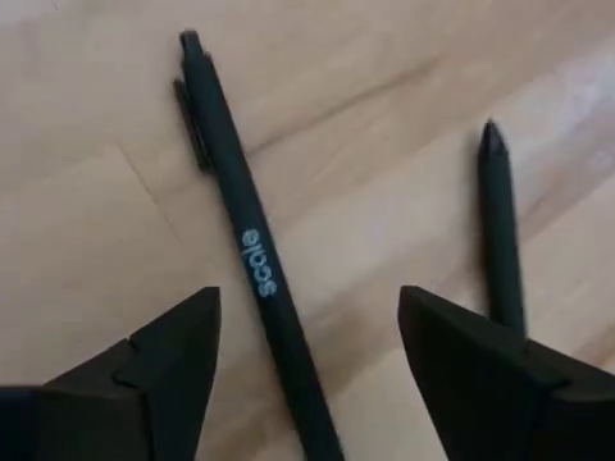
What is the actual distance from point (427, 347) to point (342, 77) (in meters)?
0.10

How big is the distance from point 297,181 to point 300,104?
2.8 cm

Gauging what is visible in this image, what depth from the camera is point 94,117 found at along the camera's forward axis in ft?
0.40

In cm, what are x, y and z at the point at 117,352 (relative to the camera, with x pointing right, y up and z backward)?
(-3.2, -2.0, -6.6)

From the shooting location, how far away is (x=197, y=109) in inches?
5.04

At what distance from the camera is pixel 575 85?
0.18 meters

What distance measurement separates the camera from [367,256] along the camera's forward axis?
0.14 meters

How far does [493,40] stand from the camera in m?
0.18

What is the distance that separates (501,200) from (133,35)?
0.451 ft

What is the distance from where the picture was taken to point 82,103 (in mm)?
120

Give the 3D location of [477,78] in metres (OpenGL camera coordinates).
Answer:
(0.066, 0.060, -0.169)

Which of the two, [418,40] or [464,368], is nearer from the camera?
[464,368]

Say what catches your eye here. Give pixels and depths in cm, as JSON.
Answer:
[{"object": "black pen", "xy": [246, 243], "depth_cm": 12.2}]

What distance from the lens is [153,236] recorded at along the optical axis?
0.385ft

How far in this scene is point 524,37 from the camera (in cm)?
18.3

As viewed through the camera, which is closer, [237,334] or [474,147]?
[237,334]

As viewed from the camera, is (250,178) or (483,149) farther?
(483,149)
